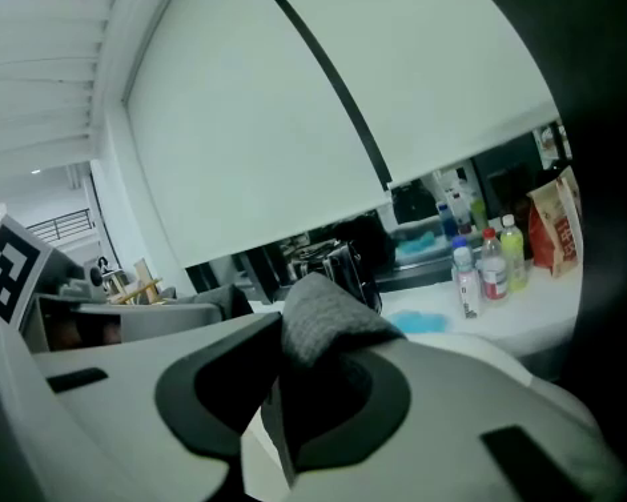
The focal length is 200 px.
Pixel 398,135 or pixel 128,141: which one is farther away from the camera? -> Pixel 128,141 is the more distant one.
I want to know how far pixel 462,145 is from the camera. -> Depth: 42.1 centimeters.
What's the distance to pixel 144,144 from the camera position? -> I'd estimate 115.3 centimeters.
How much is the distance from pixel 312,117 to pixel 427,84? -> I'd say 35.4 centimeters.
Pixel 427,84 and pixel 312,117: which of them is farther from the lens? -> Pixel 312,117 is more distant.
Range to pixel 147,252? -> Maybe 136.4 centimeters.
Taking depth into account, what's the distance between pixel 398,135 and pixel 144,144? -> The distance is about 183.1 centimeters.
